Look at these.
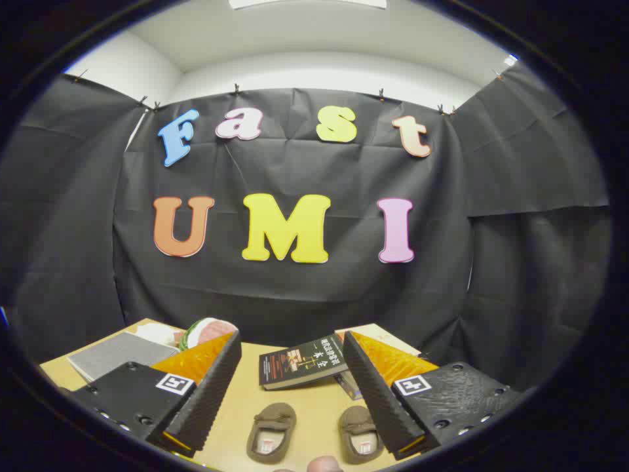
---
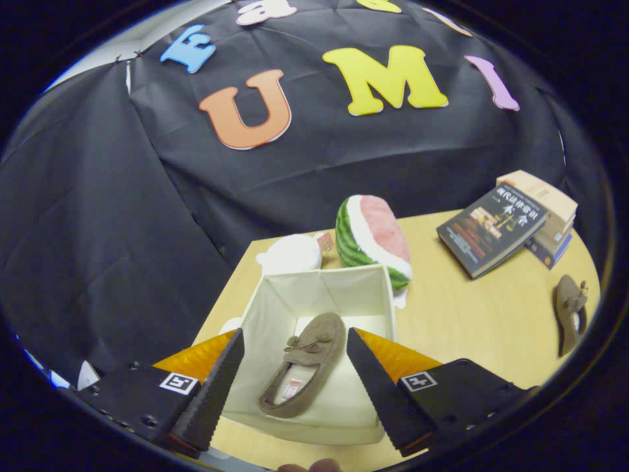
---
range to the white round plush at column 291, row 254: 0.47m.
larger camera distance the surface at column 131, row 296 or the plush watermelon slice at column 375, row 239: The surface at column 131, row 296.
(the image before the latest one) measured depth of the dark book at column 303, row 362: 0.49m.
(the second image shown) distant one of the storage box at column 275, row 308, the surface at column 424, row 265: The surface at column 424, row 265.
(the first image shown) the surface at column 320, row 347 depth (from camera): 0.53m.
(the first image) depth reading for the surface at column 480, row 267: 0.76m.
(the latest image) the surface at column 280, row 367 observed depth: 0.30m.
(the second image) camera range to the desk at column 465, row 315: 0.29m.
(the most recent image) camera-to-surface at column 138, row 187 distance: 0.59m.
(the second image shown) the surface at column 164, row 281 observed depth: 0.68m.
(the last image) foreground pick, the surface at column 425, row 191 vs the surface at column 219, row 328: The surface at column 219, row 328.
